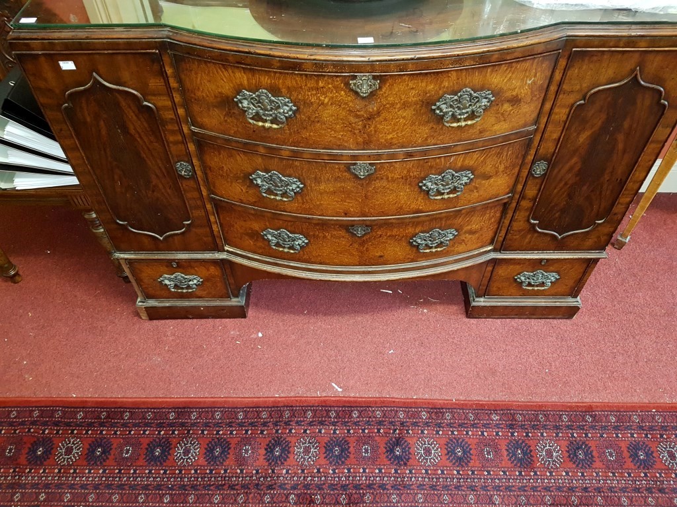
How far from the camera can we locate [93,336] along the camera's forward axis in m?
1.71

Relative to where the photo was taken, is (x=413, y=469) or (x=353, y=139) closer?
(x=353, y=139)

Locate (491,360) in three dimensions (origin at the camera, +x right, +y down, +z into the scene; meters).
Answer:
(0.48, 0.34, 1.65)

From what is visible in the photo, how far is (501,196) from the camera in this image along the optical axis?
137 centimetres

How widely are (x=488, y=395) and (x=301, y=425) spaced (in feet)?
1.84

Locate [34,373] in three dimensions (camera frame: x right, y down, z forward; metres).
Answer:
(-0.93, 0.37, 1.62)

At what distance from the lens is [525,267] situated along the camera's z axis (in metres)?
1.59

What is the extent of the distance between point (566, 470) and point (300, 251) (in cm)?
94

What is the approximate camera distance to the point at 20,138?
145 centimetres

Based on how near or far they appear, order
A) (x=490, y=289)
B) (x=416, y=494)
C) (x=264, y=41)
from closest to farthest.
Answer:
(x=264, y=41), (x=416, y=494), (x=490, y=289)

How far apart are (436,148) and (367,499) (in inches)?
35.7

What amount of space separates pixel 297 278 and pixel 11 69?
1158 millimetres

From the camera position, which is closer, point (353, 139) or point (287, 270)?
point (353, 139)

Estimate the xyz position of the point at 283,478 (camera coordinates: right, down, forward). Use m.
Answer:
(-0.15, 0.60, 1.41)

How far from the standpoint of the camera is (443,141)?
46.6 inches

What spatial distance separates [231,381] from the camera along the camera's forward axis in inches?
63.1

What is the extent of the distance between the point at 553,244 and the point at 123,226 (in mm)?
1200

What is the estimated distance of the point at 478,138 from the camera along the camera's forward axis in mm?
1191

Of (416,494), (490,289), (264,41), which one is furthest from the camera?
(490,289)

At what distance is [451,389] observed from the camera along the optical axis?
158 cm

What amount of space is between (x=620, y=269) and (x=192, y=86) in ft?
5.21

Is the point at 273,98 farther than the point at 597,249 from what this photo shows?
No

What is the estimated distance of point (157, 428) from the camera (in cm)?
150
